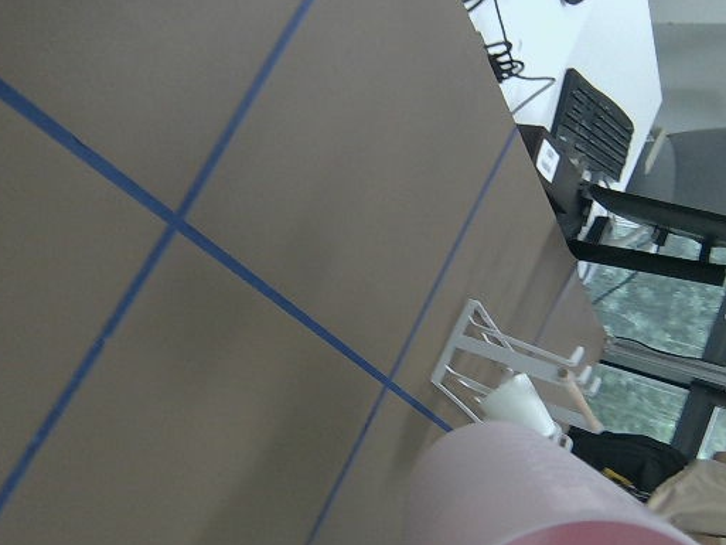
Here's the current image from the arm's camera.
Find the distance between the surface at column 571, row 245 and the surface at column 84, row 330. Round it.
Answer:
110 cm.
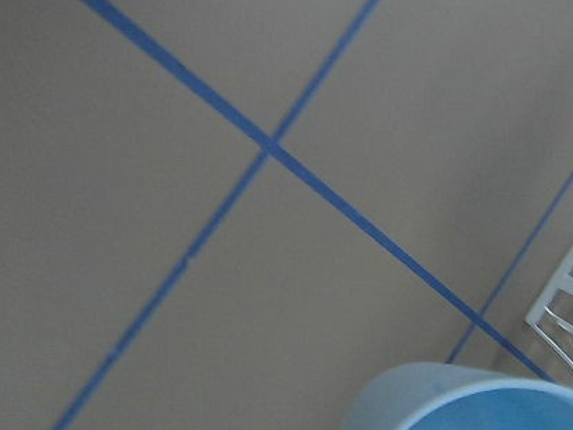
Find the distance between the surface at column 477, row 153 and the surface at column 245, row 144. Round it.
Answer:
27 cm.
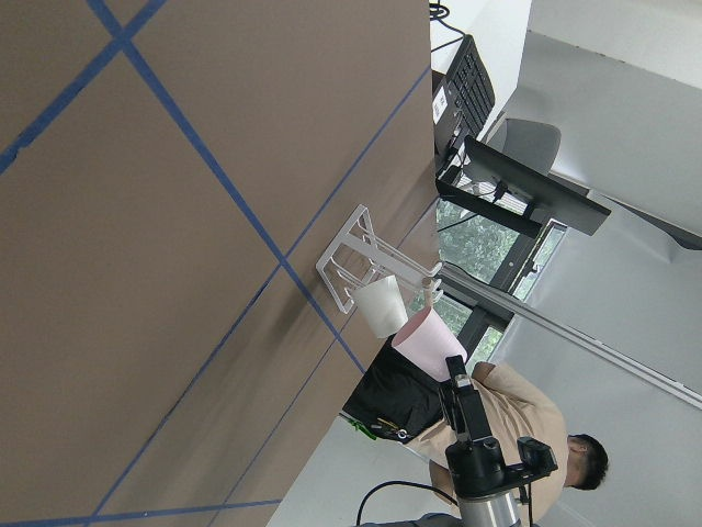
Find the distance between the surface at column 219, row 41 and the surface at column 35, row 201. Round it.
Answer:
20 cm.
